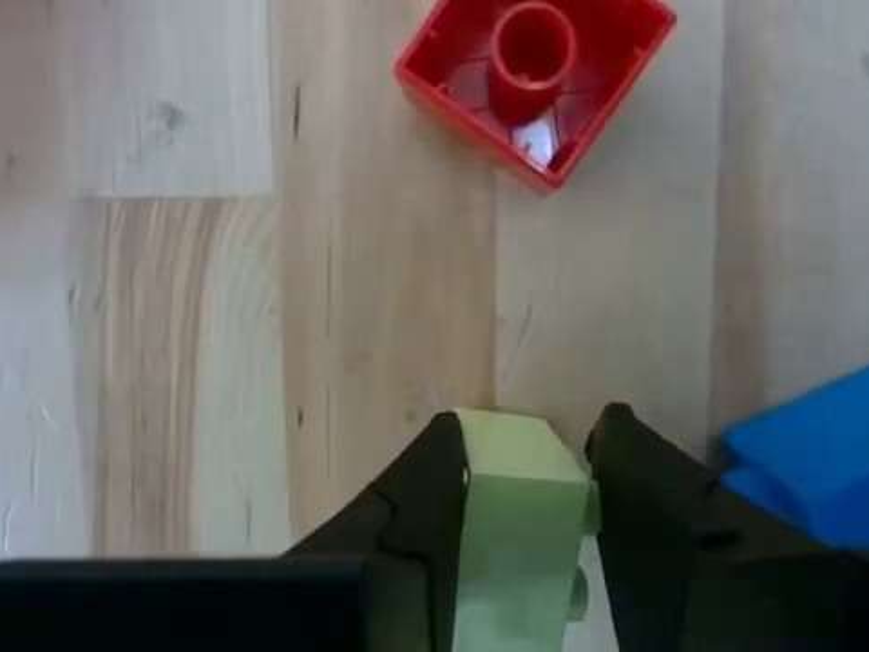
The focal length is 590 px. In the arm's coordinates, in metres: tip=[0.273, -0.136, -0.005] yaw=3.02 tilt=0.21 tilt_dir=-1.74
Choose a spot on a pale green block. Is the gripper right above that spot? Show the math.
Pale green block: pixel (518, 517)
Going straight down, the gripper lands at: (519, 433)
Gap right in the image ≈ -0.002 m
Gap up in the image ≈ -0.006 m
Image right, in the arm's axes = (cos(yaw), sin(yaw)) = (cos(3.02), sin(3.02)) = (-0.993, 0.121)
Image up, in the arm's axes = (-sin(yaw), cos(yaw)) = (-0.121, -0.993)
Move = gap right × image right + gap up × image up = -0.002 × (-0.993, 0.121) + (-0.006) × (-0.121, -0.993) = (0.003, 0.006) m
Goal = tip + move = (0.273, -0.136) + (0.003, 0.006) = (0.276, -0.130) m
Length of the move = √(0.003² + 0.006²) = 0.007 m
Lined up (within 0.02 m)? 0.007 < 0.02, so yes
